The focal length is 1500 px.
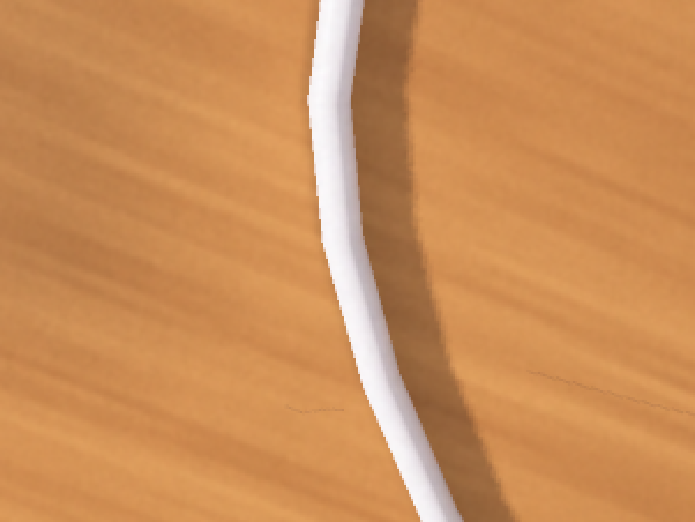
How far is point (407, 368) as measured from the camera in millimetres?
233

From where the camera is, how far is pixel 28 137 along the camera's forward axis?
223 millimetres

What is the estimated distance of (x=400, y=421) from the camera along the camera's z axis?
23.0 cm

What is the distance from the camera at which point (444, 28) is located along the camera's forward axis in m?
0.213

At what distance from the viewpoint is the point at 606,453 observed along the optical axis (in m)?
0.236

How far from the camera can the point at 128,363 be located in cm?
23.6
